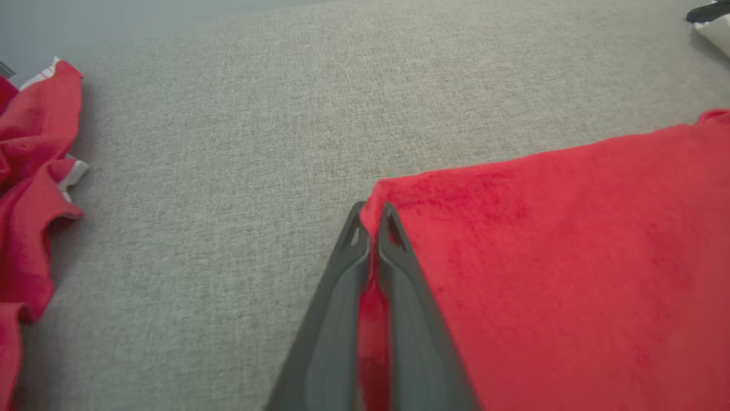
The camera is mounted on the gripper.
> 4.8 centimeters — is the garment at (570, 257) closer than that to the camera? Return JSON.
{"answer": false}
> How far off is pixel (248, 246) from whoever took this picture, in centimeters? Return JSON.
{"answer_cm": 11.2}
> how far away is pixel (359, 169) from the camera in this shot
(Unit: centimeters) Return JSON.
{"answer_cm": 12.8}
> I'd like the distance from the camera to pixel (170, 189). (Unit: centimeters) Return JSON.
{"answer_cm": 12.8}
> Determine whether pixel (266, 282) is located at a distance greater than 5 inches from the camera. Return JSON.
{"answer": false}
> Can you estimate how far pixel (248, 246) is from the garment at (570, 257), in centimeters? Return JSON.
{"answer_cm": 12.2}
